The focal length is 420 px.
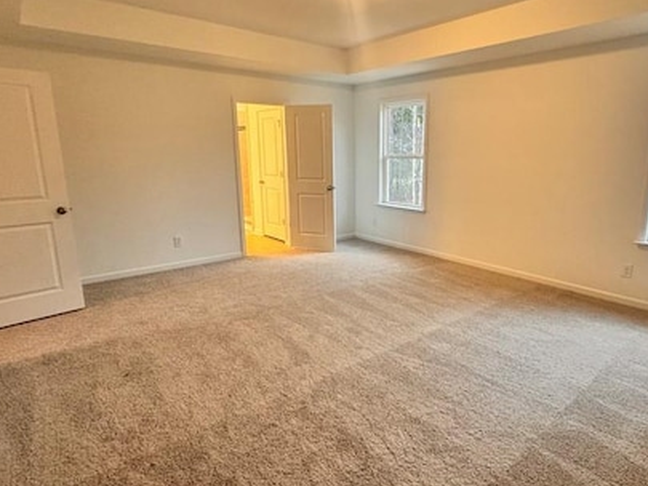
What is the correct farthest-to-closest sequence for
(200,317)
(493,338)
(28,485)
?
(200,317)
(493,338)
(28,485)

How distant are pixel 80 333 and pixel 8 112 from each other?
1.73 m

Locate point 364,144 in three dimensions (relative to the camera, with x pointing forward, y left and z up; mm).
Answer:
(6177, -635, 1460)

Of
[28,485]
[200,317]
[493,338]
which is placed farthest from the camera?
[200,317]

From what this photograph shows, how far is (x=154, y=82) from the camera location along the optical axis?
15.5 ft

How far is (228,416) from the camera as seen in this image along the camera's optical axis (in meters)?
2.32

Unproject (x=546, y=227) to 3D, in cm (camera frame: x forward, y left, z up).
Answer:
(403, -230, 16)

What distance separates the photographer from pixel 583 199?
3.68m

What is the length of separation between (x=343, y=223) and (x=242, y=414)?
4.51 m

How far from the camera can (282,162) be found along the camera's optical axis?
6132mm

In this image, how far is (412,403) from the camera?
2.29 m

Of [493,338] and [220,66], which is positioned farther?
[220,66]

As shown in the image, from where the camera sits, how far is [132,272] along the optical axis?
492 centimetres

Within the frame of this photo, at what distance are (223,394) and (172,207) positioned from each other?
305 centimetres

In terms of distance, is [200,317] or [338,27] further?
[338,27]

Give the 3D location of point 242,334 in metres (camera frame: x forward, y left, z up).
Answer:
(3.28, 0.58, -0.69)

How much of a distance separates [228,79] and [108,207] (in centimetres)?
194

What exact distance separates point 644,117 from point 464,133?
1847 millimetres

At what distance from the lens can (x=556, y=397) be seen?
7.35 ft

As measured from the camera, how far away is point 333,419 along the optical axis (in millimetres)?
2216

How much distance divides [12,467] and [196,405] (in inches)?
30.2

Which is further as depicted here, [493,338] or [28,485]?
[493,338]

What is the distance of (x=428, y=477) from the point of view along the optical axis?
5.82 ft
